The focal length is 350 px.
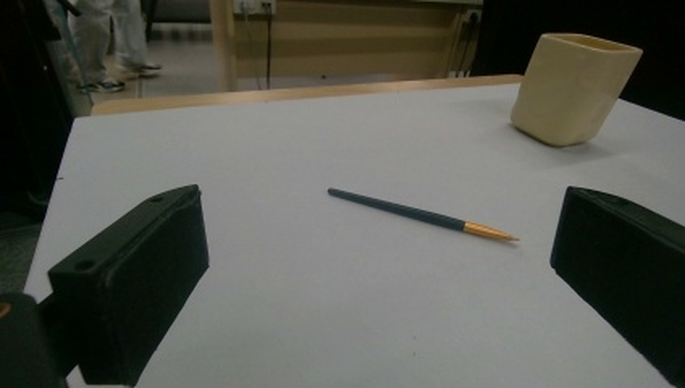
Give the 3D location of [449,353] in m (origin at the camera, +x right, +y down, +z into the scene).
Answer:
(0.058, 0.086, 0.189)

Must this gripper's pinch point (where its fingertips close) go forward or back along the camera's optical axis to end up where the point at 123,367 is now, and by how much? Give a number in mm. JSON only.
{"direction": "back", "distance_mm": 50}

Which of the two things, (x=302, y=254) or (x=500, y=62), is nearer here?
(x=302, y=254)

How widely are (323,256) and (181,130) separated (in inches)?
8.70

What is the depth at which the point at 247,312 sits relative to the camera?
197 mm

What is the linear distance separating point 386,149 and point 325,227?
0.144 meters

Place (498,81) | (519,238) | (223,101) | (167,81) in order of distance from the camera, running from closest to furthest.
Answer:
(519,238)
(223,101)
(498,81)
(167,81)

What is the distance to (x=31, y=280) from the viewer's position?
0.204 meters

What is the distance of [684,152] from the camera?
43.9 centimetres

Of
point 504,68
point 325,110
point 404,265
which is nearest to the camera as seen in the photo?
point 404,265

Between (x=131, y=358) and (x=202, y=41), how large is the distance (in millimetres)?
3843

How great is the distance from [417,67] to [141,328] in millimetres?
2043

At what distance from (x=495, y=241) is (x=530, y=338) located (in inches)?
3.21

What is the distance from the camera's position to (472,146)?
399 mm

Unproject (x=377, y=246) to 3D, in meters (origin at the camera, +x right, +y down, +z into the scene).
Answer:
(0.025, 0.037, 0.250)

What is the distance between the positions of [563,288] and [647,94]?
82.6cm

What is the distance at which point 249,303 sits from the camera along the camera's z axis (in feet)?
0.664

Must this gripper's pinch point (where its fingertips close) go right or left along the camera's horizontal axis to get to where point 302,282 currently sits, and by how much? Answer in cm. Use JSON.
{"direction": "left", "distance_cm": 3.5}

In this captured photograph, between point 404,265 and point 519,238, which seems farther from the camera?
point 519,238

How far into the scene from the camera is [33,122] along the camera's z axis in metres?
1.055

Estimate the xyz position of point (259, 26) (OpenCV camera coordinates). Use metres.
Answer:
(-0.357, -0.718, 1.496)

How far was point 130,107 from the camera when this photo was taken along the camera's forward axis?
436 millimetres

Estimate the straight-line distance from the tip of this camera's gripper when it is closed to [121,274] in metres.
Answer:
0.071

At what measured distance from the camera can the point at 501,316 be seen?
0.694 feet

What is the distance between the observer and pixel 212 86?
7.847ft

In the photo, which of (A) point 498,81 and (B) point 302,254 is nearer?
(B) point 302,254

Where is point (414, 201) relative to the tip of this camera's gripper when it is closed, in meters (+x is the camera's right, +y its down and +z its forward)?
(0.051, 0.004, 0.188)
